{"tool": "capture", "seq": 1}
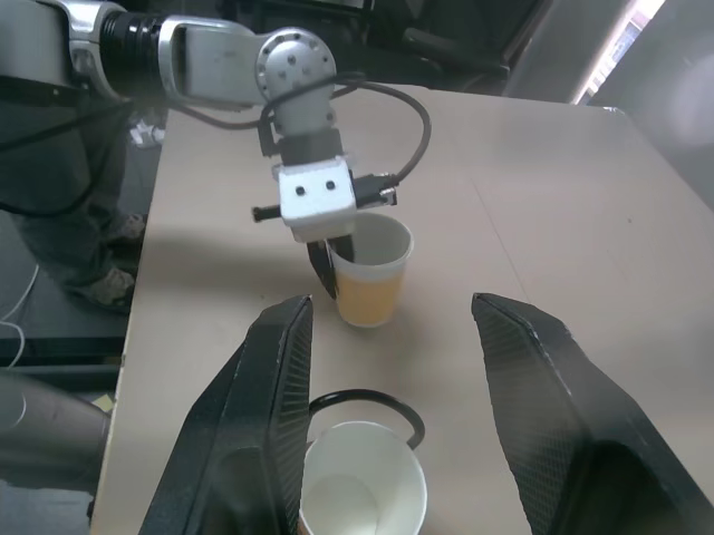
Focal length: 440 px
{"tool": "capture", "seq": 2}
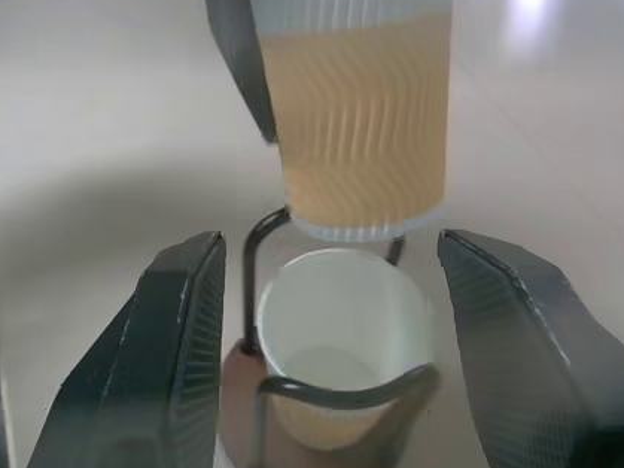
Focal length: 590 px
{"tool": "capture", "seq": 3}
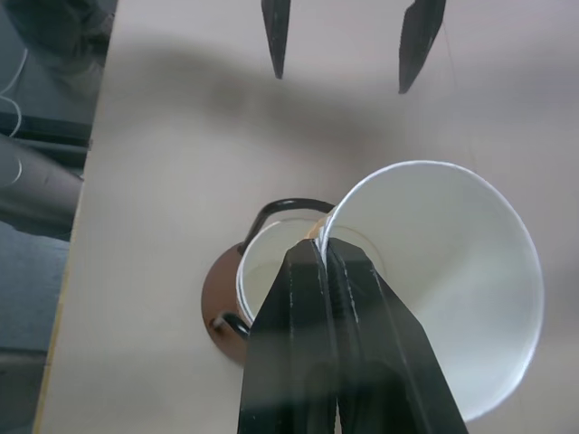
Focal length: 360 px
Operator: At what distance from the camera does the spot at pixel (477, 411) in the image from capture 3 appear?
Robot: 8.6 cm
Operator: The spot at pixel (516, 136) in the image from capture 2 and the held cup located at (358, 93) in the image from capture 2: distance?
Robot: 31.2 cm
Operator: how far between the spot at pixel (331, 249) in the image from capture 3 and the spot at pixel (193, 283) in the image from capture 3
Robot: 23.2 cm
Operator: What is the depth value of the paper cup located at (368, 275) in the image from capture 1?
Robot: 34.6 cm
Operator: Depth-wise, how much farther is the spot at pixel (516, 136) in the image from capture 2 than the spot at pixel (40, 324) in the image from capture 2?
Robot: 11.6 cm
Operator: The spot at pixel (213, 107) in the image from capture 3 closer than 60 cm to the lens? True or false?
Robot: True
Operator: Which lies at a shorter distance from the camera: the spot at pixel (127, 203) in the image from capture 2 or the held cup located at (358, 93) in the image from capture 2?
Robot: The held cup located at (358, 93) in the image from capture 2
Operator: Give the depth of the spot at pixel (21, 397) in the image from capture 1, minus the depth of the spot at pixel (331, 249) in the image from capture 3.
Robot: 31.8 cm
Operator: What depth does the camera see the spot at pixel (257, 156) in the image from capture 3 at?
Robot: 34.3 cm
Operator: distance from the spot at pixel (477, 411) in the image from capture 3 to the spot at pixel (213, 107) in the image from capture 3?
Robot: 32.7 cm
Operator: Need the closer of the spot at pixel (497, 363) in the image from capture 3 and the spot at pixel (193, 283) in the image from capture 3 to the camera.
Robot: The spot at pixel (497, 363) in the image from capture 3
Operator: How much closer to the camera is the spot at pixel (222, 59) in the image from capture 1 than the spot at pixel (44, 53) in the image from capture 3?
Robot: 64.7 cm
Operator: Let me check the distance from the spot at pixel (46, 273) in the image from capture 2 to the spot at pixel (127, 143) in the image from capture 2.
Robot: 11.5 cm
